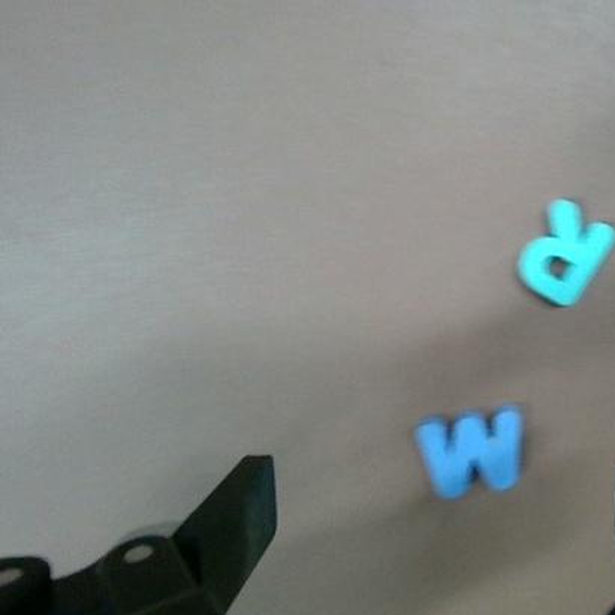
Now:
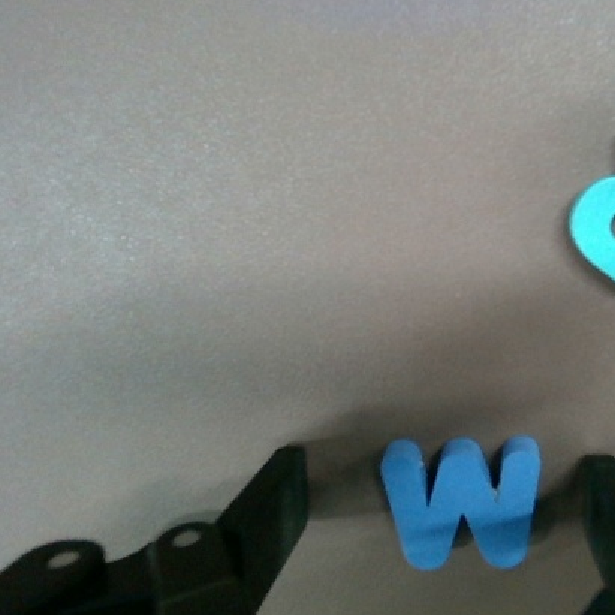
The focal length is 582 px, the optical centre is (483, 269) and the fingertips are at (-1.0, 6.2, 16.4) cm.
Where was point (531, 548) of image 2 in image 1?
[519, 475]
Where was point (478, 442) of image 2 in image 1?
[478, 410]
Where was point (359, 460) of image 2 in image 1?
[399, 428]
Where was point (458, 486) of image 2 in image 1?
[467, 440]
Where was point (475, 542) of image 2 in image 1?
[481, 477]
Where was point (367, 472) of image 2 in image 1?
[405, 437]
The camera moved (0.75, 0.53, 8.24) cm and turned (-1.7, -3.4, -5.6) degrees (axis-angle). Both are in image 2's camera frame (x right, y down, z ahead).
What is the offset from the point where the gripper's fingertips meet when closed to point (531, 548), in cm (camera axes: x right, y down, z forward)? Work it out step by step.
Same point in image 1: (519, 475)
Lens distortion: small
Corrected for the turn = (519, 475) rotated by (1.7, 3.4, 5.6) degrees = (534, 461)
Parallax in y = 461 − 548 = -87 px
Pixels from centre = 461 − 269 = 192 px
Depth = (focal length × move down − pixels from centre × move ahead) / parallax = (582 × 0.53 − 192 × 8.24) / (-87) = (308.46 − 1582.08) / (-87) = -1273.62 / (-87) = 14.6 cm
Right of the camera = (x − centre x) × depth / focal length = (531 − 483) × 14.6 / 582 = 1.2 cm
Down from the camera = (y − centre y) × depth / focal length = (548 − 269) × 14.6 / 582 = 7.0 cm
Offset = (right, down, depth) − fingertips = (1.2, 7.0, 14.6) − (-1.0, 6.2, 16.4) = (2.2, 0.8, -1.8) cm
Would closing now pinch that exact spot? maybe
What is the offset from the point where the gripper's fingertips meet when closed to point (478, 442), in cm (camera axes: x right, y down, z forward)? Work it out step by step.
Same point in image 1: (478, 410)
Lens distortion: small
Corrected for the turn = (478, 410) rotated by (1.7, 3.4, 5.6) degrees = (500, 392)
Parallax in y = 392 − 442 = -50 px
Pixels from centre = 392 − 269 = 123 px
Depth = (focal length × move down − pixels from centre × move ahead) / parallax = (582 × 0.53 − 123 × 8.24) / (-50) = (308.46 − 1013.52) / (-50) = -705.06 / (-50) = 14.1 cm
Right of the camera = (x − centre x) × depth / focal length = (478 − 483) × 14.1 / 582 = -0.1 cm
Down from the camera = (y − centre y) × depth / focal length = (442 − 269) × 14.1 / 582 = 4.2 cm
Offset = (right, down, depth) − fingertips = (-0.1, 4.2, 14.1) − (-1.0, 6.2, 16.4) = (0.9, -2.0, -2.3) cm
Would closing now pinch that exact spot? no
